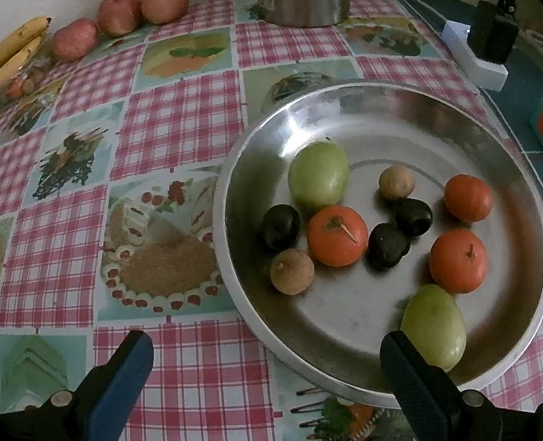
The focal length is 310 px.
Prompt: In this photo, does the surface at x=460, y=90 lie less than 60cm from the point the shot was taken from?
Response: Yes.

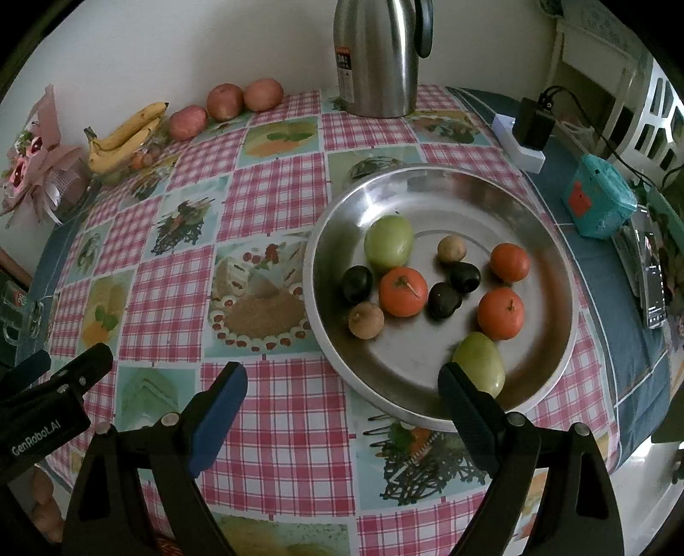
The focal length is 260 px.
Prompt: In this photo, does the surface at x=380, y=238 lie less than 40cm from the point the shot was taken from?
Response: Yes.

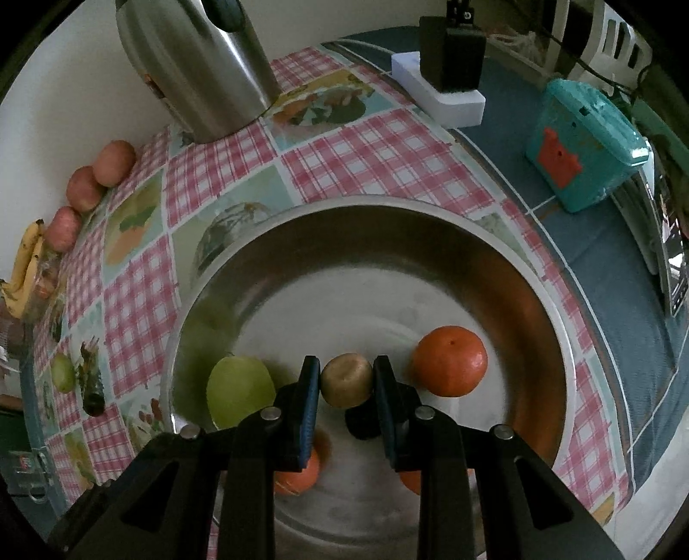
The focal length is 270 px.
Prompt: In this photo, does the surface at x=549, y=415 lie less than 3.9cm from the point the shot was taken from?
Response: No.

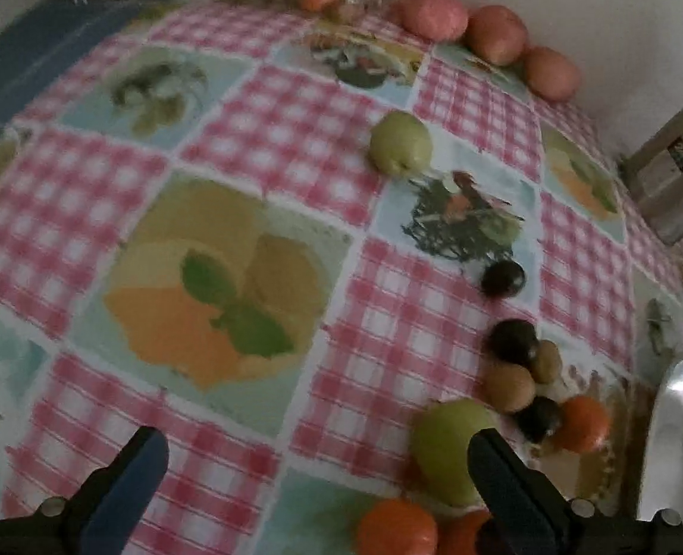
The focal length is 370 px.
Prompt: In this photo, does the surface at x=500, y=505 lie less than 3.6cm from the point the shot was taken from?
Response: No.

